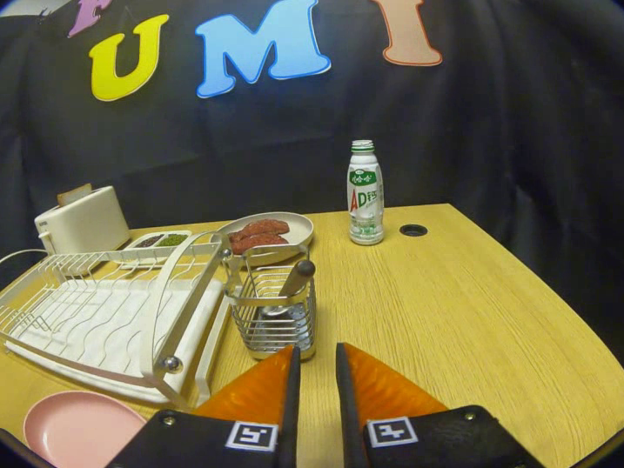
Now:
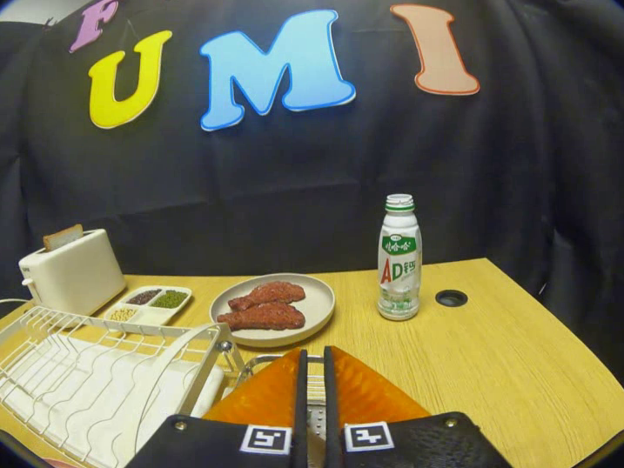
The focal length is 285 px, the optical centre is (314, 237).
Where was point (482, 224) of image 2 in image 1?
[447, 177]
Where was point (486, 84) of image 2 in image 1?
[448, 57]
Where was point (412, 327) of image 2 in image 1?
[378, 251]
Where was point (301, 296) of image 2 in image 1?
[286, 229]
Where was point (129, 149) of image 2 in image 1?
[129, 118]
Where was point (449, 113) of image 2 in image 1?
[414, 81]
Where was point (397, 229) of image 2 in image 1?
[360, 165]
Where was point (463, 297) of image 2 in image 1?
[424, 230]
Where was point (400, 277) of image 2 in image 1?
[365, 205]
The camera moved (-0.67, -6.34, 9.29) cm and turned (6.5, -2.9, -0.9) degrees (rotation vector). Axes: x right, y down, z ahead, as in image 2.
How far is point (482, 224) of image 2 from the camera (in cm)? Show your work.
Match in image 1: (447, 177)
Lens distortion: too large to triangulate
Depth by eye ~ 54.1 cm
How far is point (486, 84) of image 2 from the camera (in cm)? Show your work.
Match in image 1: (448, 57)
Lens distortion: too large to triangulate
Depth by eye ~ 44.1 cm
